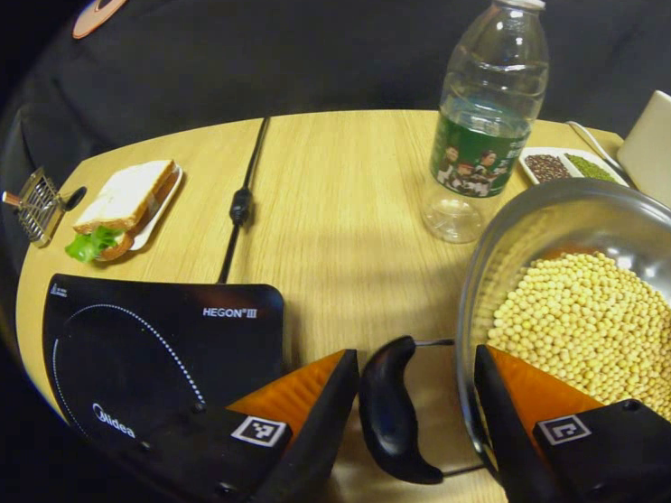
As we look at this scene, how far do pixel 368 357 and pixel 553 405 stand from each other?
0.120 metres

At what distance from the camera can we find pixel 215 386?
12.9 cm

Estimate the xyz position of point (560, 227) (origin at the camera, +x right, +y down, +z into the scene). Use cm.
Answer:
(16.7, -1.8, 16.8)

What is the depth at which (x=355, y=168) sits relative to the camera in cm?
28.5

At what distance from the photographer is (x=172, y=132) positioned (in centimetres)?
43.5

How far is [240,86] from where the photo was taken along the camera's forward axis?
358 mm

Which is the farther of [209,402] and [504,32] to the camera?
[209,402]

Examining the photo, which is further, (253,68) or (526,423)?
(253,68)

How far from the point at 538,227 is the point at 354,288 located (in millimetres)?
142

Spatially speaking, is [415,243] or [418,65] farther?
[418,65]

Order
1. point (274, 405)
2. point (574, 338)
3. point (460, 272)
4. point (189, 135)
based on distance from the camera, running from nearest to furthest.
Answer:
point (274, 405), point (574, 338), point (460, 272), point (189, 135)

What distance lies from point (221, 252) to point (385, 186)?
0.542 feet

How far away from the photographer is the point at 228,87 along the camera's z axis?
0.358m

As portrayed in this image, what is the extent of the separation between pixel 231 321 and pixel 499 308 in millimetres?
170

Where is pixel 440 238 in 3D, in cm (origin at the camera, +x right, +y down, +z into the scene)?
(8.3, -1.1, 21.9)

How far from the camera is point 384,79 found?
12.87 inches

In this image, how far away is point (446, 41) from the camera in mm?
260

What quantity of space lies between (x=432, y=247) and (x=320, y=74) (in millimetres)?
318

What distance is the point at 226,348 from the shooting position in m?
0.143

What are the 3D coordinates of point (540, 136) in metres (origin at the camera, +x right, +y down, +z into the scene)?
(0.278, -0.182, 0.296)

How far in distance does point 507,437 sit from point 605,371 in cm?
14.2

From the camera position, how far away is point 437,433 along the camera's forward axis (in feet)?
0.461

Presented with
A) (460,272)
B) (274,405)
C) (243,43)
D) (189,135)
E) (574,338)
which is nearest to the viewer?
(274,405)
